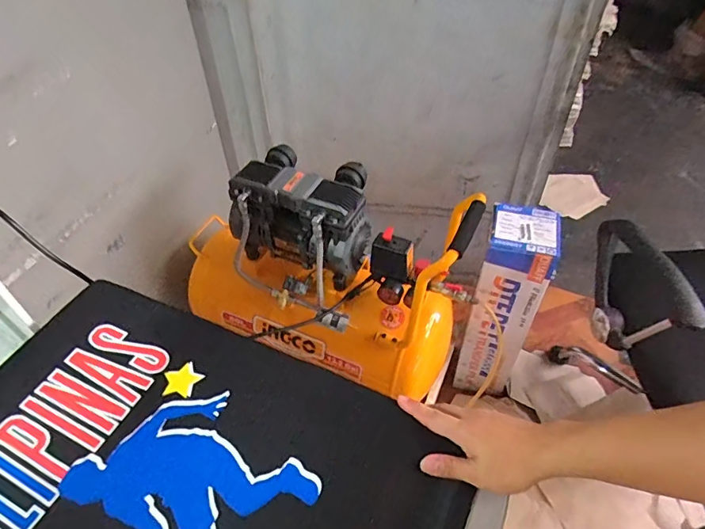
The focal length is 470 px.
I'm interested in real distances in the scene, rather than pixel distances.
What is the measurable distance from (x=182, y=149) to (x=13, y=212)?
0.547m

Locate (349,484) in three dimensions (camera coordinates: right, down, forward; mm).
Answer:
(-3, 221, 474)

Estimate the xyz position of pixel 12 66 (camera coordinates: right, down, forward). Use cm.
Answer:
(-55.9, -32.6, 77.3)

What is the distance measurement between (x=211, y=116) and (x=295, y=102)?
0.792 feet

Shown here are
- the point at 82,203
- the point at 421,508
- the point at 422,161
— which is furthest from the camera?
the point at 422,161

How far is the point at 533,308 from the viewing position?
1170 mm

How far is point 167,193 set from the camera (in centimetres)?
135.9

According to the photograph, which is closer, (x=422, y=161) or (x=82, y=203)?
(x=82, y=203)

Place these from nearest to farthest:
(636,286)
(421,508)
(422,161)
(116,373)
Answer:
1. (421,508)
2. (116,373)
3. (636,286)
4. (422,161)

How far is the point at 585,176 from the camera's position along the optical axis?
7.783 feet

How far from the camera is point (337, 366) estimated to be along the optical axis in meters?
1.093

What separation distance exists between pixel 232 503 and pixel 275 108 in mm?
1047

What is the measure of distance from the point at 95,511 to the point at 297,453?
0.657 ft

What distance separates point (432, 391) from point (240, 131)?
0.901 metres

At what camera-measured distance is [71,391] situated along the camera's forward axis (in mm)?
550

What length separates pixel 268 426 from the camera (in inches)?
20.32

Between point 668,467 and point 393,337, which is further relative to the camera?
point 393,337

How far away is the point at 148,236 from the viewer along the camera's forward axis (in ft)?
4.521

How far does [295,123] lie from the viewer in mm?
1296

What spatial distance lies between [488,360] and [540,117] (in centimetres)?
70.6

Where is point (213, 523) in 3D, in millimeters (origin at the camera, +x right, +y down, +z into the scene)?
(-133, 248, 451)

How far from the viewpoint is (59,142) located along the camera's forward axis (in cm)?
89.6

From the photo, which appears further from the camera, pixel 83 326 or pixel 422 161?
pixel 422 161
